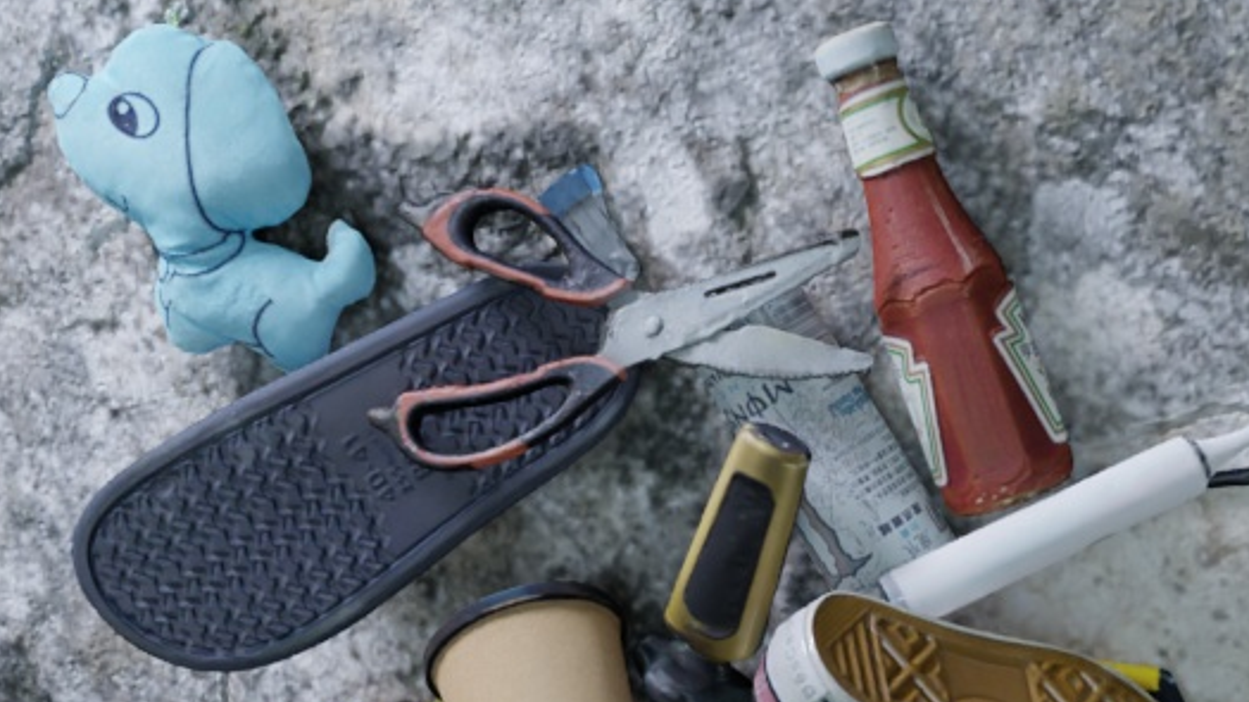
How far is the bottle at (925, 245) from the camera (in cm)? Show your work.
Edges: (845, 30), (1019, 506)
Actual size parallel to the image plane ≈ 21.2 cm
Size in pixels = √((1019 − 845)² + (506 − 30)²) = 507 px
Focal length ≈ 2180 px
Distance from the camera = focal length × actual size / size in pixels = 2180 × 21.2 / 507 = 91.2 cm
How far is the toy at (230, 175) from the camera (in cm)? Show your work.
Edges: (124, 39), (310, 363)
Actual size parallel to the image plane ≈ 16.8 cm
Size in pixels = √((310 − 124)² + (363 − 39)²) = 374 px
Distance from the camera = focal length × actual size / size in pixels = 2180 × 16.8 / 374 = 97.9 cm
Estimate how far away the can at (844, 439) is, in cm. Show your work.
Edges: (747, 318), (901, 563)
Actual size parallel to the image plane ≈ 12.4 cm
Size in pixels = √((901 − 747)² + (563 − 318)²) = 289 px
Distance from the camera = focal length × actual size / size in pixels = 2180 × 12.4 / 289 = 93.5 cm
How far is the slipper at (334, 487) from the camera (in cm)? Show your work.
Edges: (97, 613), (606, 322)
Actual size parallel to the image plane ≈ 26.4 cm
Size in pixels = √((606 − 97)² + (613 − 322)²) = 586 px
Distance from the camera = focal length × actual size / size in pixels = 2180 × 26.4 / 586 = 98.2 cm
